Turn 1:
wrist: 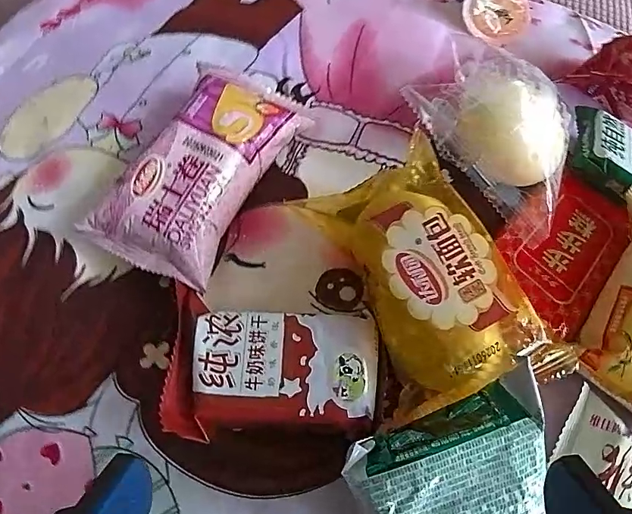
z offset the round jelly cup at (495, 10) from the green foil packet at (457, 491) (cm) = 14.2
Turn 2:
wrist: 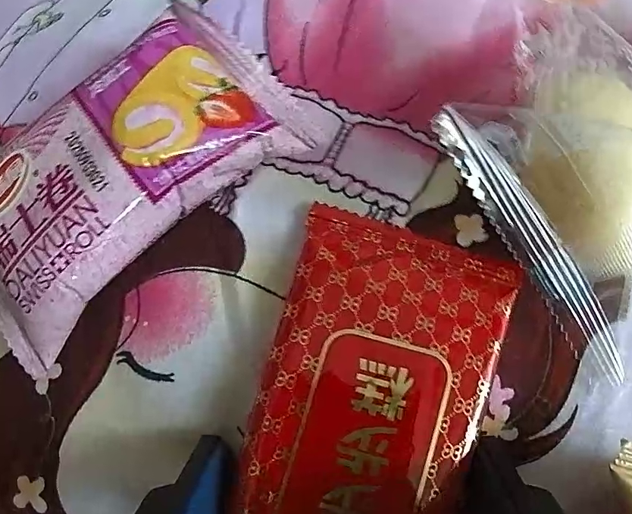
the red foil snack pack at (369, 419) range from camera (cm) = 10.4
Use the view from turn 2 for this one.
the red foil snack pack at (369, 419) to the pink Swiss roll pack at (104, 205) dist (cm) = 8.3
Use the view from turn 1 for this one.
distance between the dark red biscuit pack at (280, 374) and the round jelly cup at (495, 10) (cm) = 26.8
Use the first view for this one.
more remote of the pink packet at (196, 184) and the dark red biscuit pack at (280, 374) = pink packet
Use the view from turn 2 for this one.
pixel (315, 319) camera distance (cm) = 11.4
